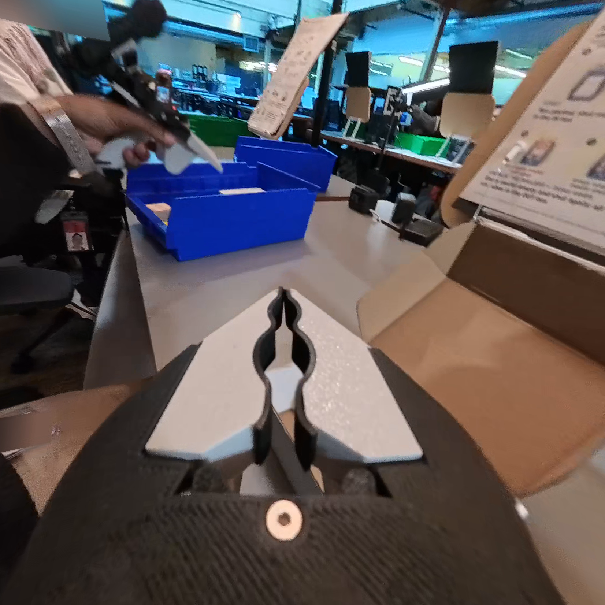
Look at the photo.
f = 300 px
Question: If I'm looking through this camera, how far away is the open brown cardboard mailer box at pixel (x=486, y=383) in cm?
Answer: I'd estimate 22.4 cm.

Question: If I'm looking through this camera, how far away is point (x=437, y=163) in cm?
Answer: I'd estimate 198.6 cm.

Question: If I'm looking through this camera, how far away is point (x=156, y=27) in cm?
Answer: I'd estimate 34.0 cm.

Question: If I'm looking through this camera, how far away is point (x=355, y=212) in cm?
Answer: I'd estimate 82.4 cm.

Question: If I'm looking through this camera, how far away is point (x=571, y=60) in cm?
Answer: I'd estimate 34.1 cm.

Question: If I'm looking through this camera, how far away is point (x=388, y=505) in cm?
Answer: I'd estimate 5.1 cm.

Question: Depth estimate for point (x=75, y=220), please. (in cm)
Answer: 86.5 cm, roughly.

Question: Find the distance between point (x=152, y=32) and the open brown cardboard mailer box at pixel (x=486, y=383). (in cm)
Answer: approx 49.0 cm

